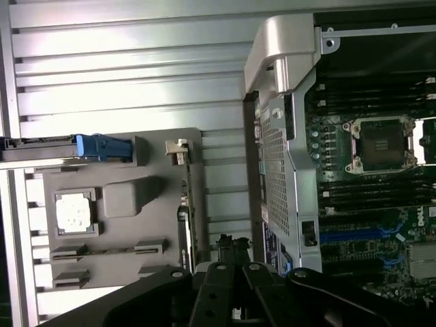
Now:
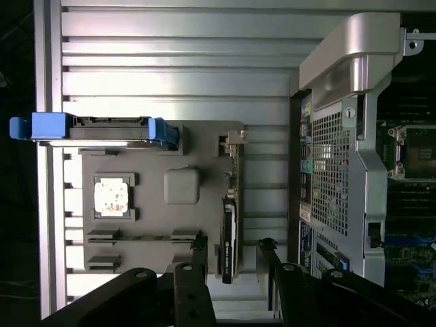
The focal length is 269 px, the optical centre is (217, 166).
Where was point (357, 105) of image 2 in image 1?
[285, 105]
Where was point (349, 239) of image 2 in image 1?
[290, 239]
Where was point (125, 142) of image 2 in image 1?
[61, 160]
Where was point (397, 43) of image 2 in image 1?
[313, 42]
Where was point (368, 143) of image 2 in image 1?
[299, 142]
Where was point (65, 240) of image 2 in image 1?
[33, 259]
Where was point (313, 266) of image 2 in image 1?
[279, 266]
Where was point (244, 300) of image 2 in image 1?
hidden
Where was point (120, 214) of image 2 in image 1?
[84, 230]
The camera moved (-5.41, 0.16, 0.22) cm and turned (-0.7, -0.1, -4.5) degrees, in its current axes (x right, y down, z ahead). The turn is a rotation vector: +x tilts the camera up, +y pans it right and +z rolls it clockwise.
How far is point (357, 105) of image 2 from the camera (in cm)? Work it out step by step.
Same point in image 1: (285, 105)
Lens distortion: small
Corrected for the turn = (285, 105) rotated by (0.7, 0.1, 4.5) degrees = (290, 107)
Parallax in x = 290 − 357 = -67 px
Pixels from centre = 290 − 217 = 73 px
Depth = (focal length × move right − pixels from centre × move ahead) / parallax = (269 × (-5.41) − 73 × 0.22) / (-67) = (-1455.29 − 16.06) / (-67) = -1471.35 / (-67) = 22.0 cm
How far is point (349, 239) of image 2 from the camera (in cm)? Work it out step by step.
Same point in image 1: (290, 239)
Lens distortion: small
Corrected for the turn = (290, 239) rotated by (0.7, 0.1, 4.5) degrees = (284, 241)
Parallax in x = 284 − 349 = -65 px
Pixels from centre = 284 − 217 = 67 px
Depth = (focal length × move right − pixels from centre × move ahead) / parallax = (269 × (-5.41) − 67 × 0.22) / (-65) = (-1455.29 − 14.74) / (-65) = -1470.03 / (-65) = 22.6 cm
